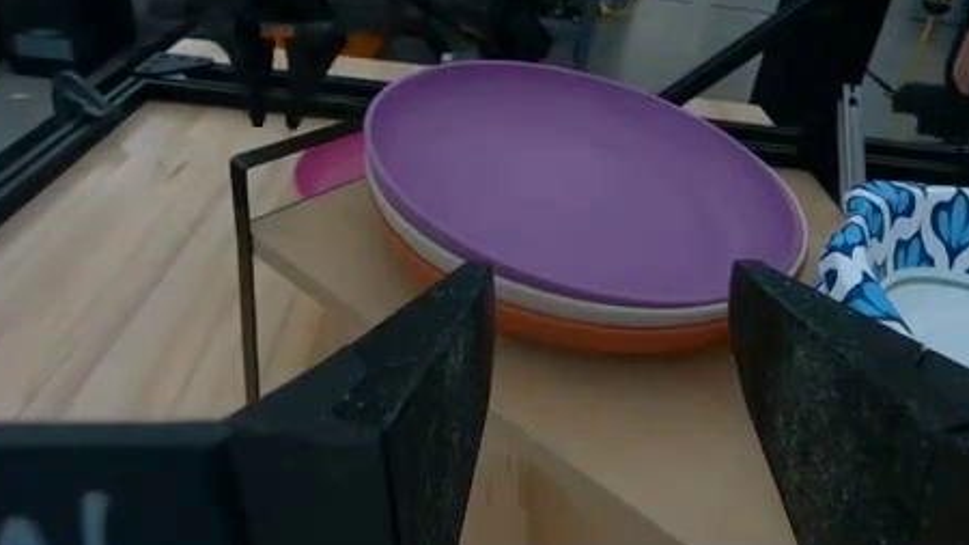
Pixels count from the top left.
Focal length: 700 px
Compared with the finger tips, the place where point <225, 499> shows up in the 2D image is lower.
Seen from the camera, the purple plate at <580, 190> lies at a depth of 13.6 in.
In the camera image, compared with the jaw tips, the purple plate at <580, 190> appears higher.
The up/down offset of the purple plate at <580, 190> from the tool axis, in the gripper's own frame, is 2.7 in down.
